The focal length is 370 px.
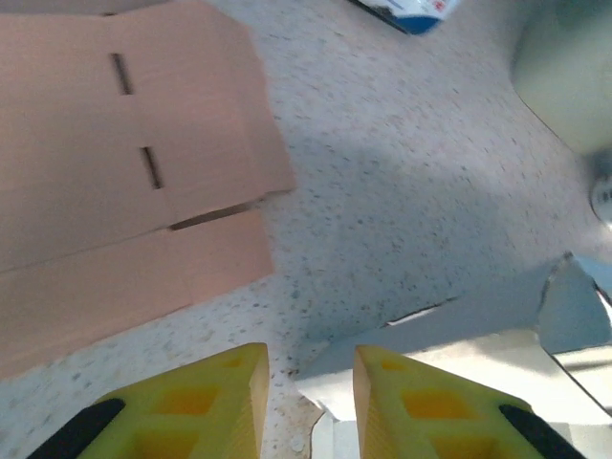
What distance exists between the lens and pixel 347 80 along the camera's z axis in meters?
0.253

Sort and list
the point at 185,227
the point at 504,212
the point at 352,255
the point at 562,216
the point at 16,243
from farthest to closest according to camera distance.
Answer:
the point at 562,216 > the point at 504,212 > the point at 352,255 > the point at 185,227 > the point at 16,243

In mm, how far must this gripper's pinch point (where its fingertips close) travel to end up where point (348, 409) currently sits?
82

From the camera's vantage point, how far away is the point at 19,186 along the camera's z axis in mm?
142

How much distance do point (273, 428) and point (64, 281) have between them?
113 millimetres

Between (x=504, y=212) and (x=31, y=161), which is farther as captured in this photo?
(x=504, y=212)

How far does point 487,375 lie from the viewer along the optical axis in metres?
0.100

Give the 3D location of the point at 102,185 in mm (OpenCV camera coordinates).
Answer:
(-86, -19, 156)

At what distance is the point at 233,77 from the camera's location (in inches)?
7.13

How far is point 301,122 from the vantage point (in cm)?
22.7

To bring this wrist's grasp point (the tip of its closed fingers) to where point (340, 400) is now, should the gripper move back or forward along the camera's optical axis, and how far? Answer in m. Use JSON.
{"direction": "forward", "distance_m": 0.066}

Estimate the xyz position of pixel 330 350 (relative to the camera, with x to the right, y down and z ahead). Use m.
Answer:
(0.012, 0.061, 0.188)

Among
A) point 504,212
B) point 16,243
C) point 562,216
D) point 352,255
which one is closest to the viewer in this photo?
point 16,243

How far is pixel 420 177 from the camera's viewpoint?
25.9 cm

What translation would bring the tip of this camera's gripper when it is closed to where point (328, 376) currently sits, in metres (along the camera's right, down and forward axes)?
(0.008, 0.028, 0.065)

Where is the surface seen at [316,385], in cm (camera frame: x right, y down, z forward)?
(0.5, 7.1, 16.7)

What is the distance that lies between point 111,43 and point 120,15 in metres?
0.014

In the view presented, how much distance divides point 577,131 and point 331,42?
0.247m

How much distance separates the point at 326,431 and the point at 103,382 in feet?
0.351

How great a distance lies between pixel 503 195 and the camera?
0.295 metres

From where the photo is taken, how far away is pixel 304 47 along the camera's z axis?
0.244 m

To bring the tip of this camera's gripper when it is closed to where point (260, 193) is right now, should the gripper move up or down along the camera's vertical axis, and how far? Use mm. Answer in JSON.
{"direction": "up", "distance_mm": 51}

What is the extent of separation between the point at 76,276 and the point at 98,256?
0.037 ft

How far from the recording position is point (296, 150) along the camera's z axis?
0.221m

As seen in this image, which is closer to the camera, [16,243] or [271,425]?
[16,243]

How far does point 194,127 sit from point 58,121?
54mm
